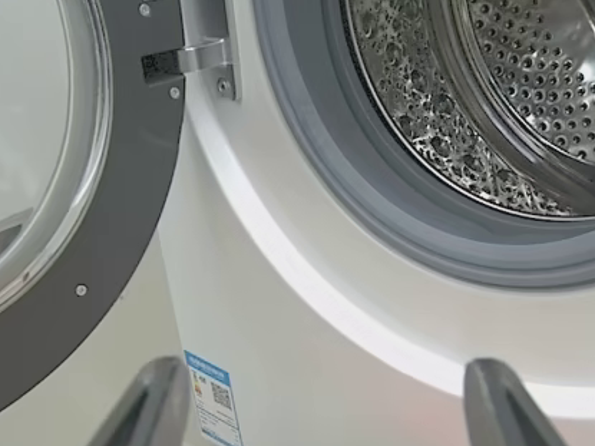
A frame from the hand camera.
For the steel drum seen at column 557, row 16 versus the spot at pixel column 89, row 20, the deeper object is the steel drum seen at column 557, row 16.
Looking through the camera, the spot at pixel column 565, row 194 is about 75.6cm away.
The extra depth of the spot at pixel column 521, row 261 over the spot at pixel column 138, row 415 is 31.8cm.
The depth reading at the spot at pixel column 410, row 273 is 46.6cm.
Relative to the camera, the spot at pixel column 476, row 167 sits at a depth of 74.2cm.
